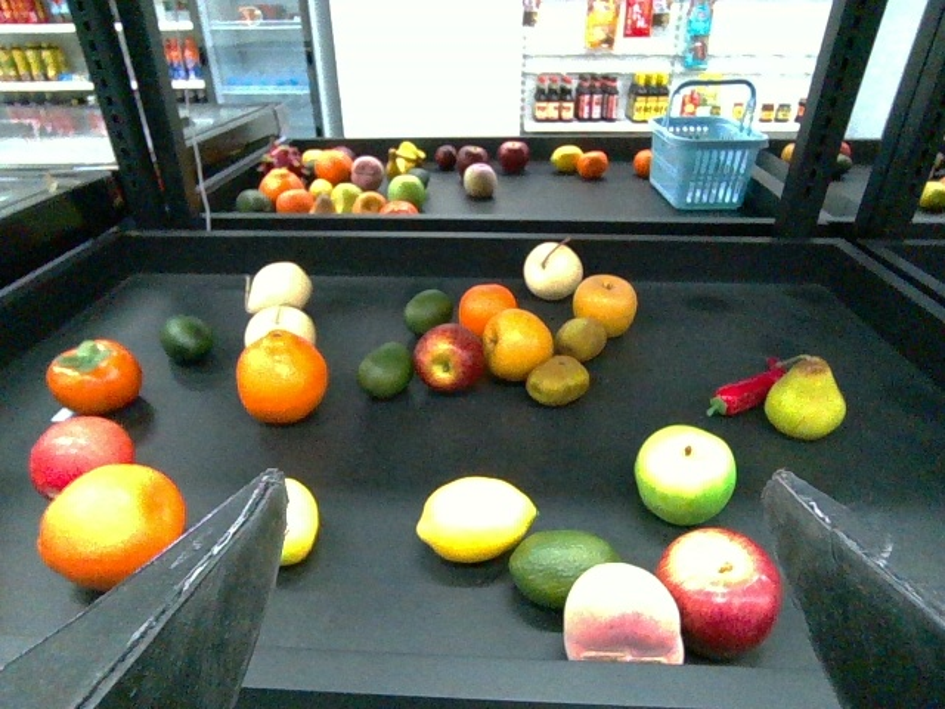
In the camera picture, the jaws need to travel toward the bright yellow lemon at pixel (476, 520) by going down.
Horizontally, the green apple at pixel (685, 473) is offset from the gripper to the right.
Getting the fingertips onto the black shelf tray at pixel (369, 629) requires moving 0.09 metres to the left, 0.34 metres down and 0.21 metres forward.
Horizontally, the dark green lime at pixel (560, 566) is offset from the gripper to the right.
Measured along the approach axis, the fingertips are short of the green apple at pixel (685, 473) by 0.31 metres.
To line up on the dark green lime at pixel (560, 566), the camera view shows the gripper should go down.
